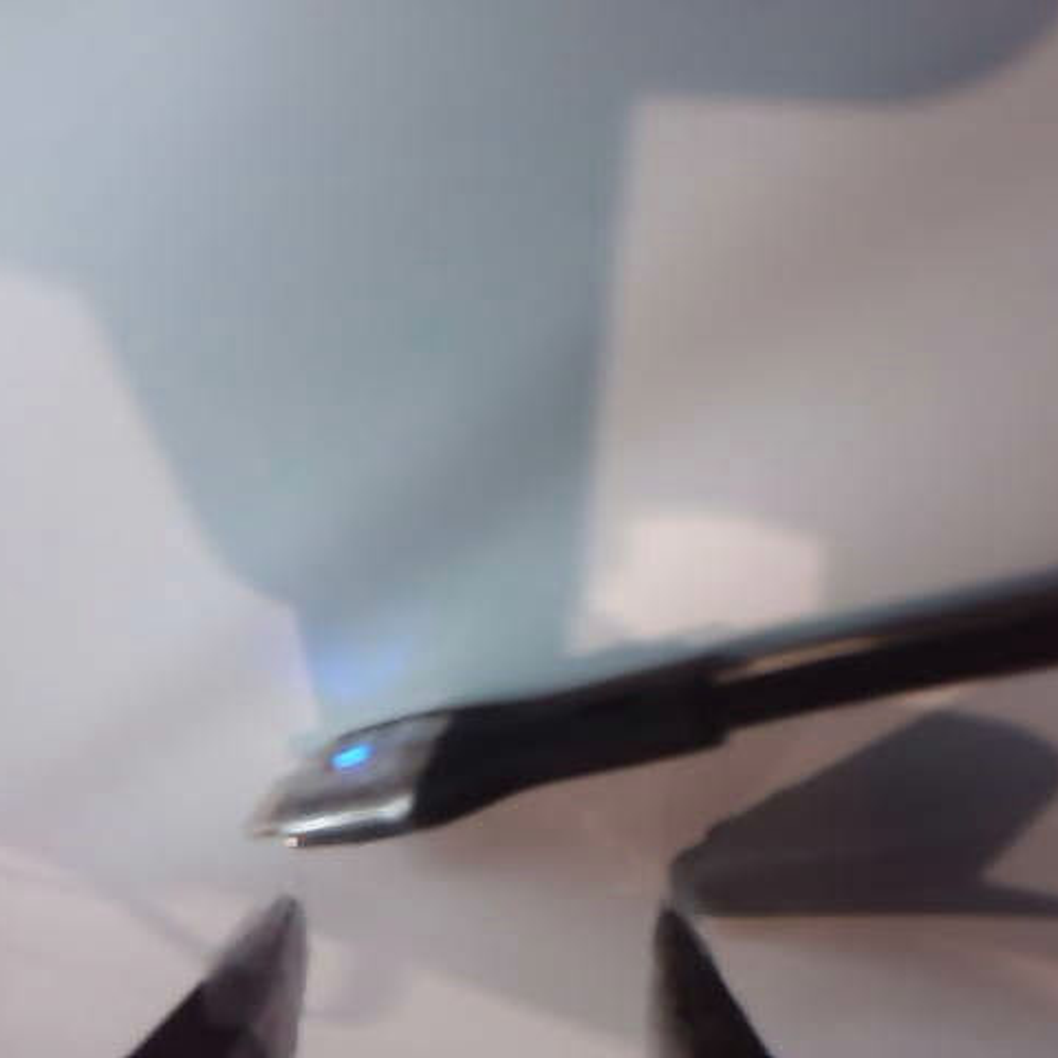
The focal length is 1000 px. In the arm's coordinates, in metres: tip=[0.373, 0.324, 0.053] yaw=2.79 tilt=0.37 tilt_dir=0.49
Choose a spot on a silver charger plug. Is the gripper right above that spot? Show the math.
Silver charger plug: at (351, 785)
Spot straight below the gripper: (507, 813)
Offset right in the image: about -0.014 m
Offset up in the image: about 0.008 m
Image right, in the arm's axes = (cos(yaw), sin(yaw)) = (cos(2.79), sin(2.79)) = (-0.939, 0.344)
Image up, in the arm's axes = (-sin(yaw), cos(yaw)) = (-0.344, -0.939)
Move = offset right * image right + offset up * image up = -0.014 * (-0.939, 0.344) + 0.008 * (-0.344, -0.939) = (0.010, -0.012) m
Goal = tip + move = (0.373, 0.324) + (0.010, -0.012) = (0.383, 0.312) m
Distance to move = sqrt(0.010^2 + (-0.012)^2) = 0.016 m
Lined up (within 0.02 m)? 0.016 < 0.02, so yes
